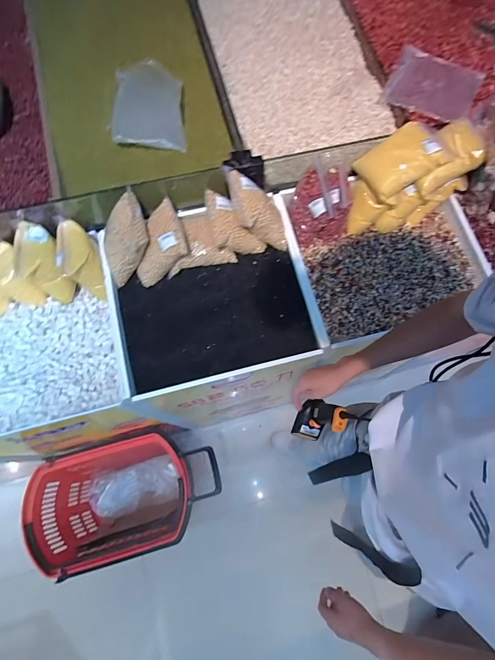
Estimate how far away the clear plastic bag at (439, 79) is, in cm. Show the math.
Edge pixels: (392, 72), (473, 103)
Physical size ≈ 19.3 cm
Apparent size = √((473 - 392)² + (103 - 72)²) = 87 px
Focal length ≈ 350 px
Depth = focal length · physical size / apparent size = 350 · 19.3 / 87 = 77.6 cm
